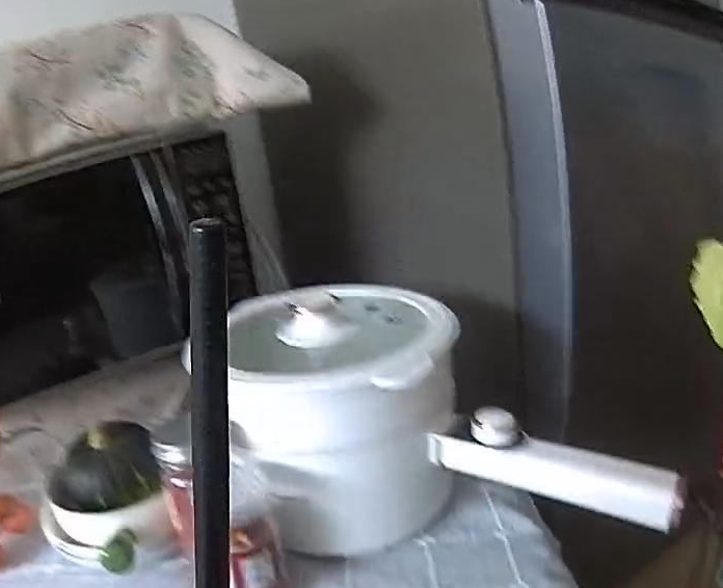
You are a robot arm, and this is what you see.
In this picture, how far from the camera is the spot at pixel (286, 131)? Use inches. I'd estimate 37.9 in.
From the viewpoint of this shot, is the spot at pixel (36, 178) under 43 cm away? no
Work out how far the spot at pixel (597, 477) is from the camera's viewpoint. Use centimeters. Close to 44.0 cm.
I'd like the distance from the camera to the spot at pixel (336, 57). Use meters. Close to 0.807 m.
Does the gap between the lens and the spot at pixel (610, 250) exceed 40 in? no
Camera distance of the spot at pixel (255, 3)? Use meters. I'd say 0.924 m.
